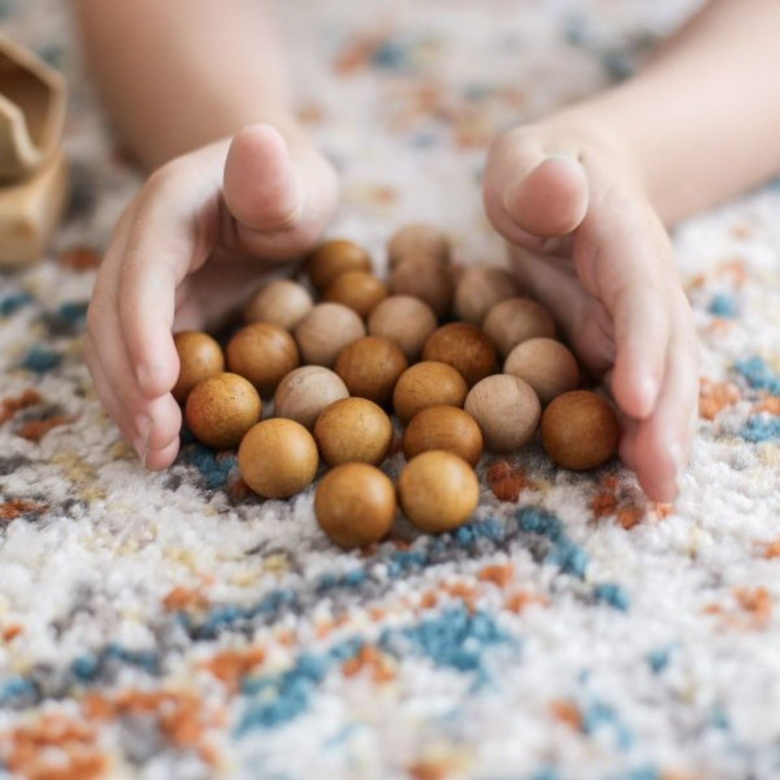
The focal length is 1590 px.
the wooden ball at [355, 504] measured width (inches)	0.7
